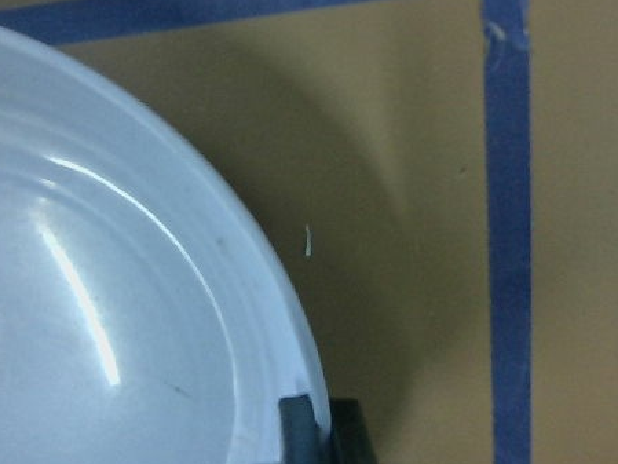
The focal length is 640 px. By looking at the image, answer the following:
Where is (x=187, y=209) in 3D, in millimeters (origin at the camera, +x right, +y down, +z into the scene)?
(-29, -5, 154)

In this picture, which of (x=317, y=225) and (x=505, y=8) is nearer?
(x=505, y=8)

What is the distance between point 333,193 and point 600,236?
2.51 inches

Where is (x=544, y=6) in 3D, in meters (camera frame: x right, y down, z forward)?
(0.051, -0.049, 0.139)

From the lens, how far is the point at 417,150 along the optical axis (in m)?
0.152

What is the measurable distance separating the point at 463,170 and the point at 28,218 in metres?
0.110

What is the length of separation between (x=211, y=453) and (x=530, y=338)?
90 mm

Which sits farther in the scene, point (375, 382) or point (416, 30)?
point (375, 382)

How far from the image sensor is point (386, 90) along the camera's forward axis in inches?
5.83

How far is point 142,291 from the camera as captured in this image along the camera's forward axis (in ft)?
0.543

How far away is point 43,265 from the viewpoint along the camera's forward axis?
16.5 cm

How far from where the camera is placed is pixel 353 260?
0.164 metres

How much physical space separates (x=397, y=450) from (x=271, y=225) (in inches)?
2.92

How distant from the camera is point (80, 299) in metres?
0.168

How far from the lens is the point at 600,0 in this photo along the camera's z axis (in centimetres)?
13.8

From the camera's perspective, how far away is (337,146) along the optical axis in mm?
154

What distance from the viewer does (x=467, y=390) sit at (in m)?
0.174

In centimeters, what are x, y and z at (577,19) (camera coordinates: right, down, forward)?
(5.8, -4.6, 13.9)

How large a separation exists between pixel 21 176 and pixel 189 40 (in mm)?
55

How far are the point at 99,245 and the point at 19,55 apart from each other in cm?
5.0

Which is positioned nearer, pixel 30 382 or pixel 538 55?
pixel 538 55
